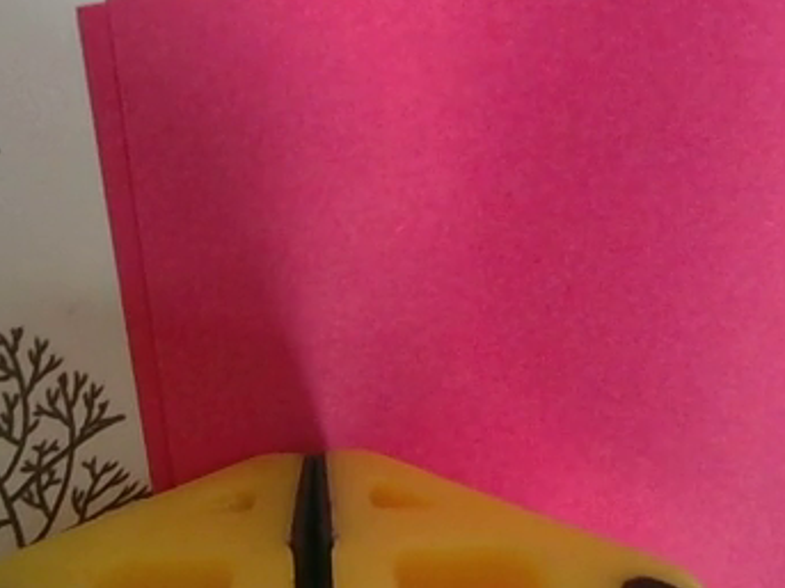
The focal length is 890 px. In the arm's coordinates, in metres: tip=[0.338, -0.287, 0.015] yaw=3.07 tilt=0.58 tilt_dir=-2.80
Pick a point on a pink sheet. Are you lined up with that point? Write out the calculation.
Pink sheet: at (548, 225)
Spot straight below the gripper: (307, 486)
Error right in the image ≈ 0.026 m
Error up in the image ≈ 0.027 m
Image right, in the arm's axes = (cos(yaw), sin(yaw)) = (cos(3.07), sin(3.07)) = (-0.997, 0.072)
Image up, in the arm's axes = (-sin(yaw), cos(yaw)) = (-0.072, -0.997)
Move = error right × image right + error up × image up = 0.026 × (-0.997, 0.072) + 0.027 × (-0.072, -0.997) = (-0.028, -0.025) m
Goal = tip + move = (0.338, -0.287) + (-0.028, -0.025) = (0.310, -0.312) m
Distance to move = √((-0.028)² + (-0.025)²) = 0.038 m
Lined up (within 0.02 m)? 0.038 ≥ 0.02, so no
